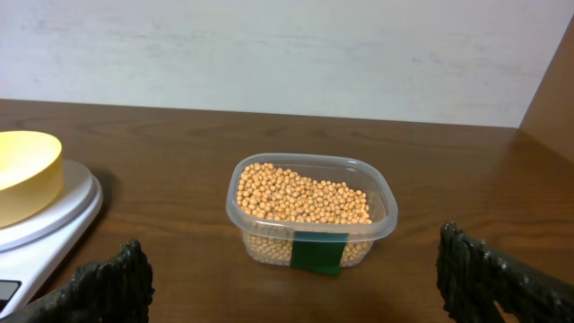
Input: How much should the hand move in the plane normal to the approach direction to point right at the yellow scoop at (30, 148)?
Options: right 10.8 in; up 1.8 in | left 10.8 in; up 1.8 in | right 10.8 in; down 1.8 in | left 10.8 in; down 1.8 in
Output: left 10.8 in; down 1.8 in
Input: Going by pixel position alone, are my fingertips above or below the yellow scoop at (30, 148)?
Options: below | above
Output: below
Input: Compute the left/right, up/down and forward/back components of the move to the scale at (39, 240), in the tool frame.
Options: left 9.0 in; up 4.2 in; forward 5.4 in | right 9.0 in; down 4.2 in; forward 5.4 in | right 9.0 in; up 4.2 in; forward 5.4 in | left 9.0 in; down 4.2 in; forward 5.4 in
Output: left 9.0 in; down 4.2 in; forward 5.4 in
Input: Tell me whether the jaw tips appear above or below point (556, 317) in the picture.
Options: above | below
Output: above
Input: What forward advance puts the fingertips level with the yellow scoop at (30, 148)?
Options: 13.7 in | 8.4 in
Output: 8.4 in
